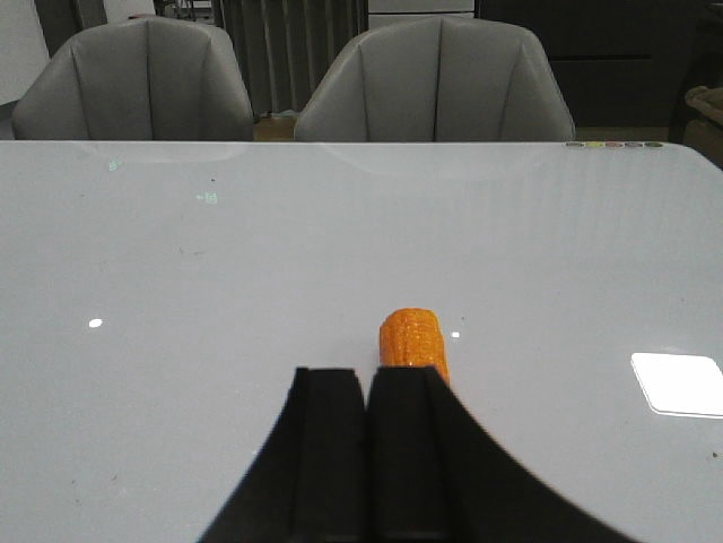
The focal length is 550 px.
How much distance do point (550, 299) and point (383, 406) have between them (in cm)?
40.1

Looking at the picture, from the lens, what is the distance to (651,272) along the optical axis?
1.670ft

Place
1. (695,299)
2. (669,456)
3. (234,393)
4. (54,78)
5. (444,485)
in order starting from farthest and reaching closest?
(54,78), (695,299), (234,393), (669,456), (444,485)

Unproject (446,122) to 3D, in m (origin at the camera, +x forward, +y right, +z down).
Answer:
(1.022, 0.163, -0.248)

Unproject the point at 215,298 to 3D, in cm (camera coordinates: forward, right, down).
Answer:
(48.9, -12.5, 3.5)

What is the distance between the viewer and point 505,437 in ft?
1.12

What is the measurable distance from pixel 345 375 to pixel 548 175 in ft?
2.22

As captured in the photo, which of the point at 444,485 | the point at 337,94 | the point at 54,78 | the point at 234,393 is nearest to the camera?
the point at 444,485

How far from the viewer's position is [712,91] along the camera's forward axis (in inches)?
59.12

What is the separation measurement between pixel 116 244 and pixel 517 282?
40.7 cm

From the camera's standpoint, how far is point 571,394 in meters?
0.37

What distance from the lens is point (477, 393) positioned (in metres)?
0.38

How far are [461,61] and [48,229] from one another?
2.352ft

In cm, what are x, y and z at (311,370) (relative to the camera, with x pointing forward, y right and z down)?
(12.0, -1.0, 2.4)

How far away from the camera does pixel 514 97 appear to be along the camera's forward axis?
3.084 feet

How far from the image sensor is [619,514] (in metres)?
0.29

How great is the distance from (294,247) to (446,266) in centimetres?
15.7

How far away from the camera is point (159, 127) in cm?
121.0

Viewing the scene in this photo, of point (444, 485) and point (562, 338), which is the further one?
point (562, 338)

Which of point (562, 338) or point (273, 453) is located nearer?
point (273, 453)

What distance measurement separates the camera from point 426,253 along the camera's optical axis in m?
0.55

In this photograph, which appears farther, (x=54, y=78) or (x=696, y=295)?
(x=54, y=78)

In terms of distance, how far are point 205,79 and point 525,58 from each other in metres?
0.62
